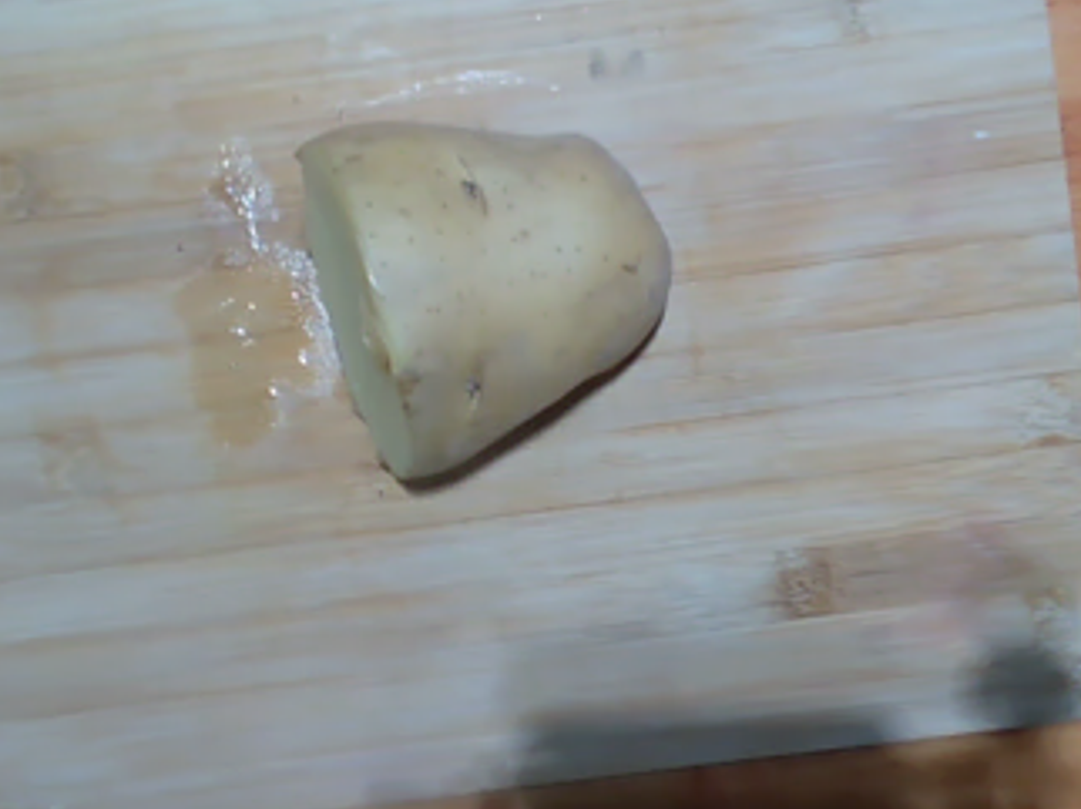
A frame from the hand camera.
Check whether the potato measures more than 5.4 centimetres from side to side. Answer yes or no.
Yes.
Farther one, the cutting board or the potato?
The cutting board.
